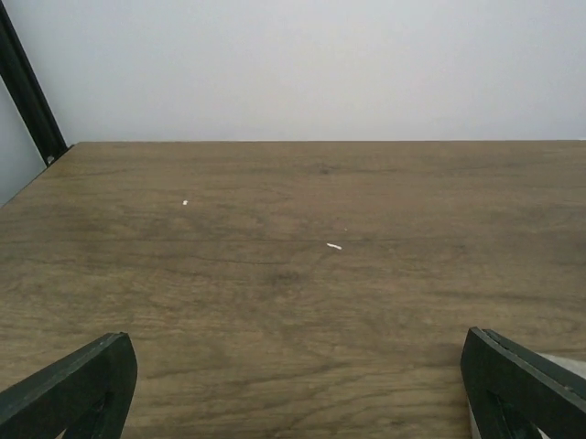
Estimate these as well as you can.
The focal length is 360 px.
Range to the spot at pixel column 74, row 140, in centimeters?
I'd estimate 58.2 centimeters.
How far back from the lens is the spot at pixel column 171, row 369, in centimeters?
I'd say 25.1 centimeters.
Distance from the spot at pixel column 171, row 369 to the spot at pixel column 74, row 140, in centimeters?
I get 49.3 centimeters.
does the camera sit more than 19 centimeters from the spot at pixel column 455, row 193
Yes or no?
yes
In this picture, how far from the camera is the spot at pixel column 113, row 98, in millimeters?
Depth: 536 millimeters.
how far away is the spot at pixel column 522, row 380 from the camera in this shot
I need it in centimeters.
Roughly 7.0 centimeters from the viewpoint.
